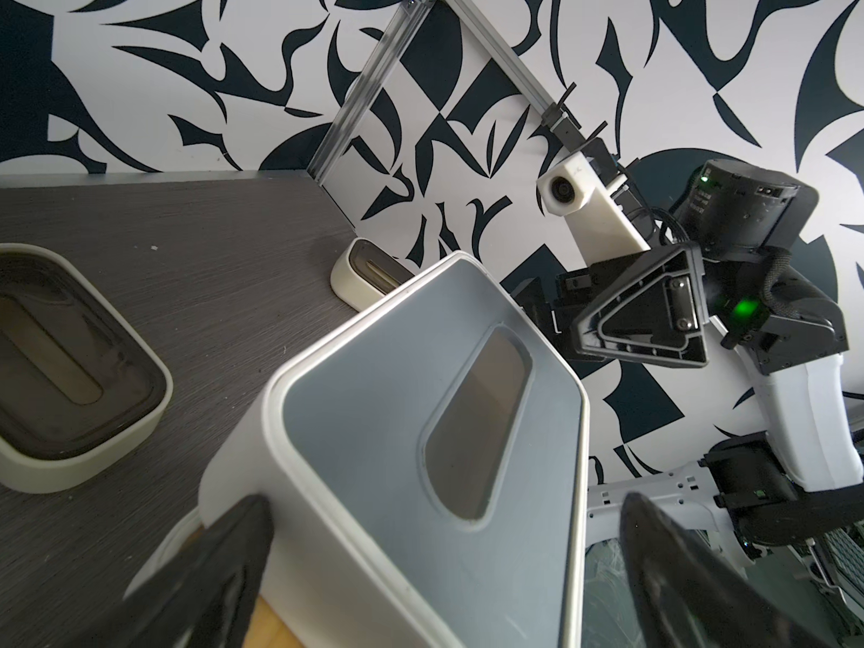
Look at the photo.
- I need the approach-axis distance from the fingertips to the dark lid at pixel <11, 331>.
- Roughly 19.7 cm ahead of the tips.
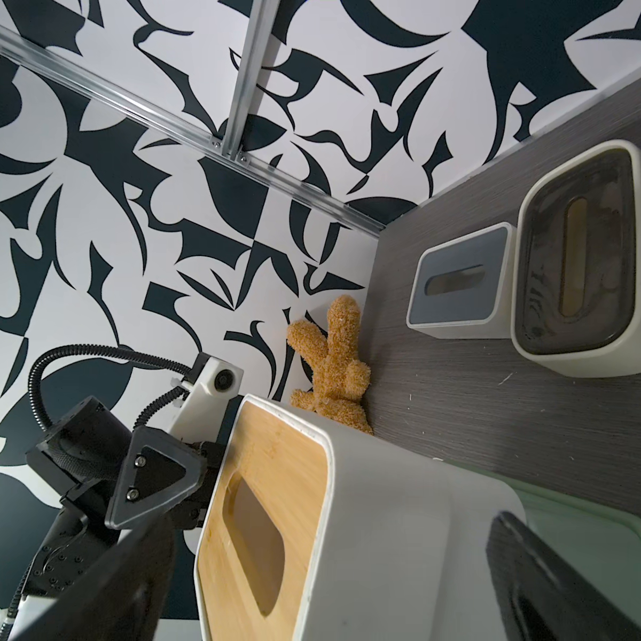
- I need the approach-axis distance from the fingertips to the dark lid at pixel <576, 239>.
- Roughly 28.0 cm ahead of the tips.
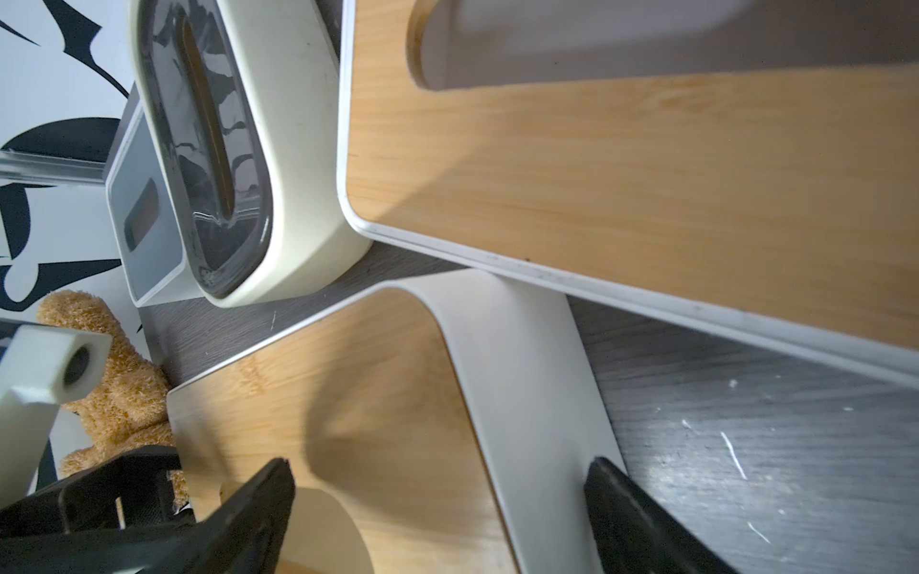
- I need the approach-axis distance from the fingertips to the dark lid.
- Roughly 12.9 cm ahead of the tips.
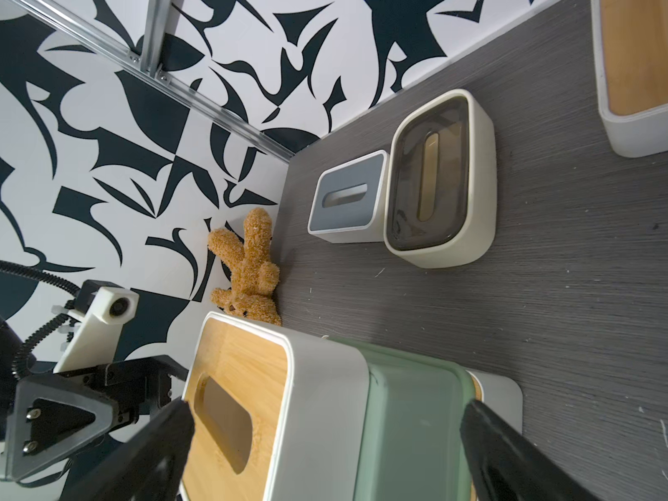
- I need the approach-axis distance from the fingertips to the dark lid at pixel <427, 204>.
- Roughly 26.5 cm ahead of the tips.
